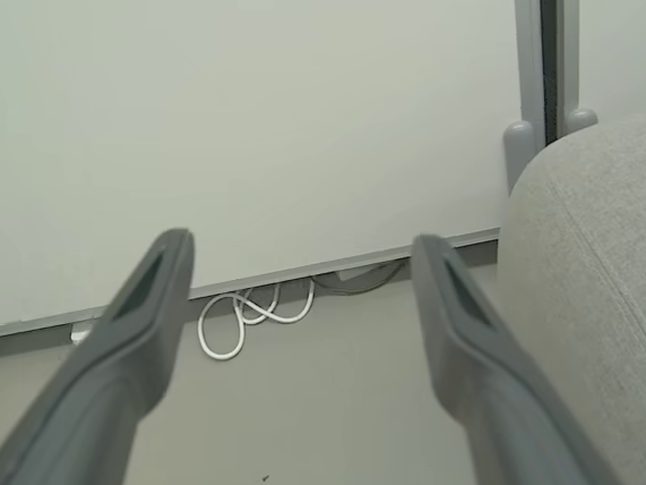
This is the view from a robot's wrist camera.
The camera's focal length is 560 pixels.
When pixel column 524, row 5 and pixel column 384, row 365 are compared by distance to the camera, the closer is pixel column 524, row 5.
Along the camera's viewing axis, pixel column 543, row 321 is 390 mm out.
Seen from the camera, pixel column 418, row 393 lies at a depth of 708 mm.
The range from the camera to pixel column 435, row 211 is 806 mm.
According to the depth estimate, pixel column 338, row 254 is 844 mm from the camera.
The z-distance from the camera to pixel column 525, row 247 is 438 mm.
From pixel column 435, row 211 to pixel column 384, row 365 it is 231 mm.
